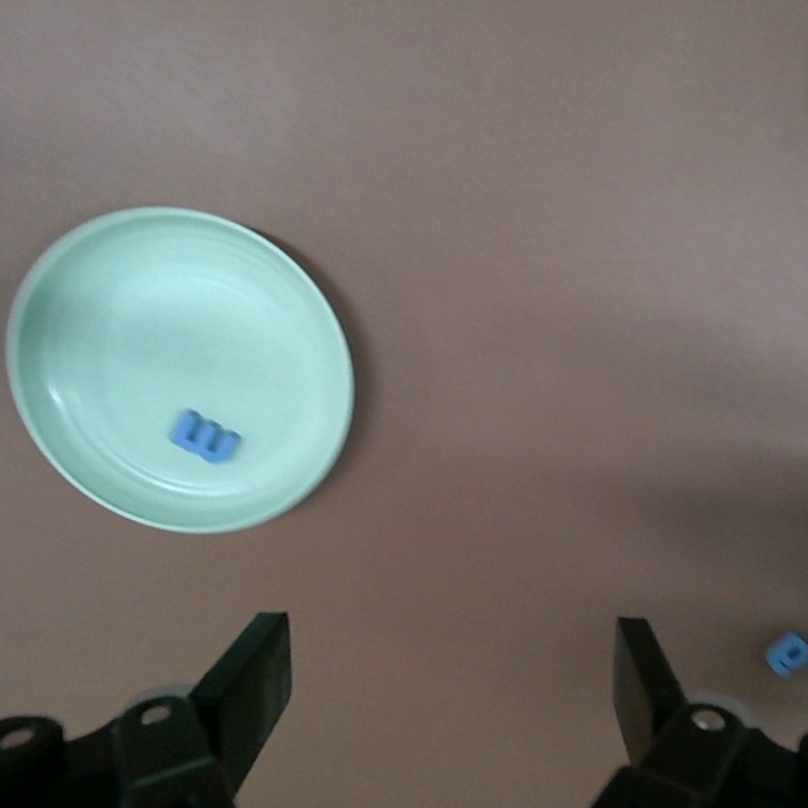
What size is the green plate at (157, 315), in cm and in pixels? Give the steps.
Physical size ≈ 20.0 cm
Opposite edges: (55, 244), (305, 494)
Apparent size = √((305 − 55)² + (494 − 244)²) = 354 px
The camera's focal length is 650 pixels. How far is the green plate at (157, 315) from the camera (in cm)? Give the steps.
Depth = focal length × physical size / apparent size = 650 × 20.0 / 354 = 36.7 cm
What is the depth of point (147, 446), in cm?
42.1
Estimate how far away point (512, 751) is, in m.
0.520
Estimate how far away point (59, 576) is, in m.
0.447
